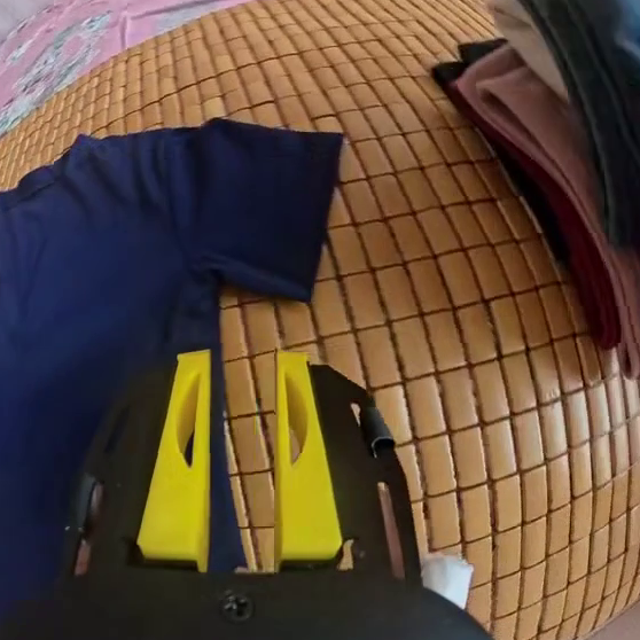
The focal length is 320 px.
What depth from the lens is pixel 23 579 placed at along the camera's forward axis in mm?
160

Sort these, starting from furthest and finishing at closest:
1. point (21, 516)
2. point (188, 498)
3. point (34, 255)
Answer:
point (34, 255), point (21, 516), point (188, 498)

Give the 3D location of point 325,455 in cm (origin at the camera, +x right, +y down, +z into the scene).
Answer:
(0.2, 3.3, 7.6)

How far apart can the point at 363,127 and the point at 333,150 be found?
0.04 metres

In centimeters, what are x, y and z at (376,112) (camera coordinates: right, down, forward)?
(6.0, -18.5, 26.4)

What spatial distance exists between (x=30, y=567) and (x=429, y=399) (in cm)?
40.1

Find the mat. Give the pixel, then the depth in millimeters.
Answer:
(420, 298), 219 millimeters

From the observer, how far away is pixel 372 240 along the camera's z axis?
23.2 cm

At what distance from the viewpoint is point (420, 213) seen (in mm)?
237

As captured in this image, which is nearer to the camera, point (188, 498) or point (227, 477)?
point (188, 498)

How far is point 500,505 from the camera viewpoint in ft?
0.60

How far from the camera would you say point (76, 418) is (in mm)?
206

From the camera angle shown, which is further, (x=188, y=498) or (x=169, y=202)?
(x=169, y=202)

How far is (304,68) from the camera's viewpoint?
285mm

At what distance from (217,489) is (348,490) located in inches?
6.39

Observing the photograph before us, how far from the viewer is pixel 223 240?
9.22 inches

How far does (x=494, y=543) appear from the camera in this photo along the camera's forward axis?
0.585 feet

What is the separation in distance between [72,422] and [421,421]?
27.3cm
